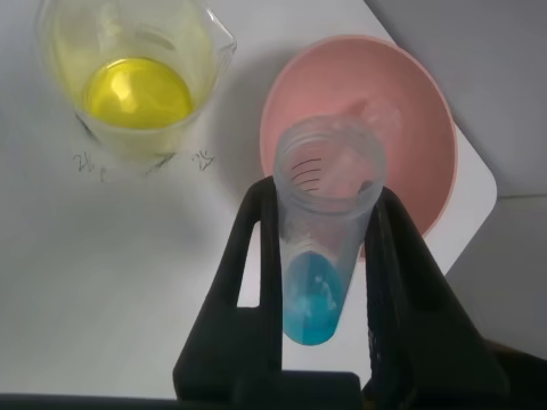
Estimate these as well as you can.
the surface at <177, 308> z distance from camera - 27 cm
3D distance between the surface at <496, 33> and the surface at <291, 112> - 17 cm
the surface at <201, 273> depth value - 28 cm
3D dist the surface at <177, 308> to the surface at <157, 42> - 19 cm
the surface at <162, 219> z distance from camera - 27 cm
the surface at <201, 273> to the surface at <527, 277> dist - 43 cm
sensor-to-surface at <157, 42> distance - 27 cm
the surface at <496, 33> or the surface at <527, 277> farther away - The surface at <527, 277>
